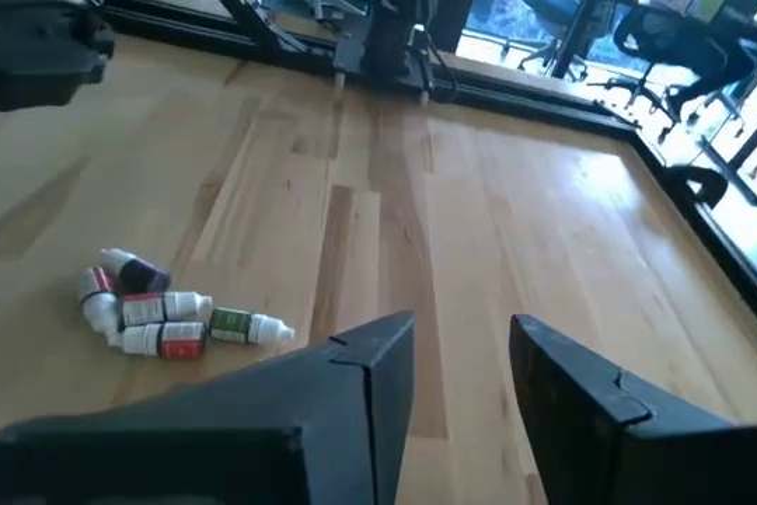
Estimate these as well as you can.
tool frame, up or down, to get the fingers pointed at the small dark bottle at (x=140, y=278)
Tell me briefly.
Move the gripper down.
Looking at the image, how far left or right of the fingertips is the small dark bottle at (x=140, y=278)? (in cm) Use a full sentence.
For the fingers to line up with the small dark bottle at (x=140, y=278), the hand should shift 18.5 cm left.
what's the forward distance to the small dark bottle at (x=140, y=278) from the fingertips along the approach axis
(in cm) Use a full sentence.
Depth-wise, along the approach, the small dark bottle at (x=140, y=278) lies in front of the fingers by 15.7 cm.
